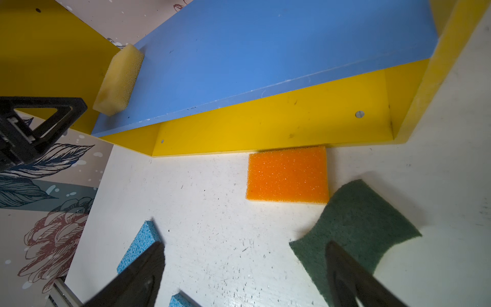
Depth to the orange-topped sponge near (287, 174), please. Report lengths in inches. Measured from the camera, the orange-topped sponge near (287, 174) is 9.5 inches away.
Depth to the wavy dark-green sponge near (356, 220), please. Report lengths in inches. Measured from the camera, the wavy dark-green sponge near (356, 220) is 7.2 inches away.
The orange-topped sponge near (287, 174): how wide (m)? The orange-topped sponge near (287, 174) is approximately 0.069 metres in width.
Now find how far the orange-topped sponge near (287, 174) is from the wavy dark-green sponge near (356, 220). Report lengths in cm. A string stretched from the wavy dark-green sponge near (356, 220) to the orange-topped sponge near (287, 174) would measure 9.1 centimetres.
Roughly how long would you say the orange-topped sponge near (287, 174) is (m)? Tip to tip, the orange-topped sponge near (287, 174) measures about 0.113 metres.
